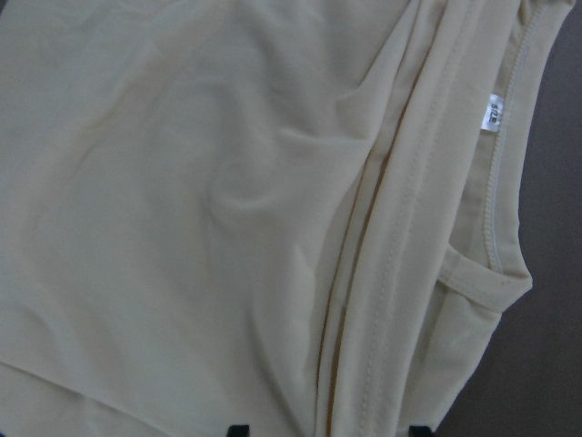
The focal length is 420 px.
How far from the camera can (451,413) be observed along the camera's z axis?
0.192 m

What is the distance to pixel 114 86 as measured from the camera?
210mm

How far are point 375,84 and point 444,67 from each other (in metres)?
0.035

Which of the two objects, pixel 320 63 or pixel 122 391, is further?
pixel 320 63

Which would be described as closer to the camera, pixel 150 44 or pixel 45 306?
pixel 45 306

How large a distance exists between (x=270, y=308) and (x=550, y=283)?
5.33 inches

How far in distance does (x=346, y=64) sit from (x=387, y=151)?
0.050 metres

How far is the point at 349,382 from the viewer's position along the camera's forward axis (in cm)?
18.9

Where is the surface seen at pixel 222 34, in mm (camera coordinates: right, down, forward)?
(-36, -94, 216)

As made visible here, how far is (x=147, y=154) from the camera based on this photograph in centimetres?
20.5

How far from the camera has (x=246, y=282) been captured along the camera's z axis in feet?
0.649

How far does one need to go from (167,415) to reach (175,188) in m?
0.104

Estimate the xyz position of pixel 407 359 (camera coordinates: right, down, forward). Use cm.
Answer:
(5.2, 6.4, 19.0)

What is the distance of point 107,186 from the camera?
0.201 m

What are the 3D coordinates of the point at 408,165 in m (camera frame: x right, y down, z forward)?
(0.056, -0.025, 0.201)

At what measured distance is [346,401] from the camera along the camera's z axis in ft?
0.617

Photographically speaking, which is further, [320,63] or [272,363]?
[320,63]

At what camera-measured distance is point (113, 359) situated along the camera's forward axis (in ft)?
0.629

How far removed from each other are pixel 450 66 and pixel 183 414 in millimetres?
208

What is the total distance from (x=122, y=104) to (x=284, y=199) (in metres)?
0.093

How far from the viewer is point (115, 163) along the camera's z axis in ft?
0.667
